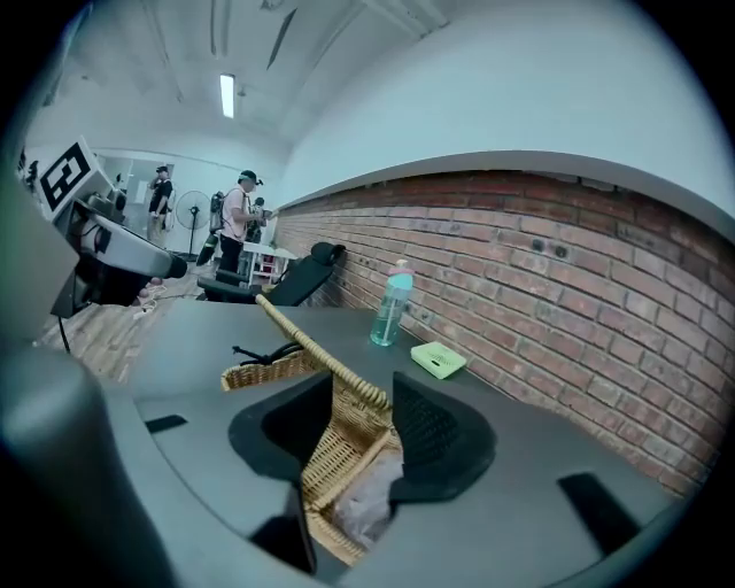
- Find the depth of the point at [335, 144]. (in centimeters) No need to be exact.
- 122 cm
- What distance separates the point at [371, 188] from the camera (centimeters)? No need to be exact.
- 101 cm
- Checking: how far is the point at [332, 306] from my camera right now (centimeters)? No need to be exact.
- 123 cm
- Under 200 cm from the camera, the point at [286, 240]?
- No
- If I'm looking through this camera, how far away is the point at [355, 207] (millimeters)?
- 1126 mm
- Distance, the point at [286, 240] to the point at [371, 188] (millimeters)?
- 2051 mm
